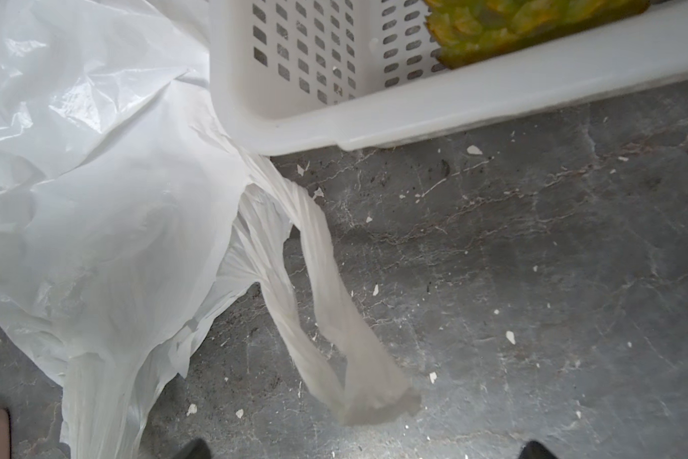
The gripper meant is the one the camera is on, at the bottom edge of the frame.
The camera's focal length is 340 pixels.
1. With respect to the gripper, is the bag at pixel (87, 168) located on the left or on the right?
Left.
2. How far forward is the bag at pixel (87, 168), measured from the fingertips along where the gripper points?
233 mm.
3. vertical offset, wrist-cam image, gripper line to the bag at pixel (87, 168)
Up 25 mm.
